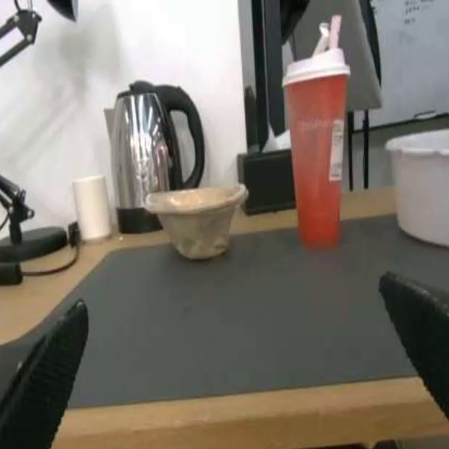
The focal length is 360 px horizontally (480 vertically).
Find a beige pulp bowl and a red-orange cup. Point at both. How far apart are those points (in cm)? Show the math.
Beige pulp bowl: pixel (199, 218), depth ≈ 46.5 cm
Red-orange cup: pixel (316, 152), depth ≈ 46.8 cm
Difference across the image ≈ 16.8 cm
Depth difference = 46.8 - 46.5 = 0.3 cm
Total distance = √(difference across the image² + depth difference²) = √(16.8² + 0.3²) = 16.8 cm
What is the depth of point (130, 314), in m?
0.376
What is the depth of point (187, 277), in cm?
46.4
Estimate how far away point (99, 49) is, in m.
0.830
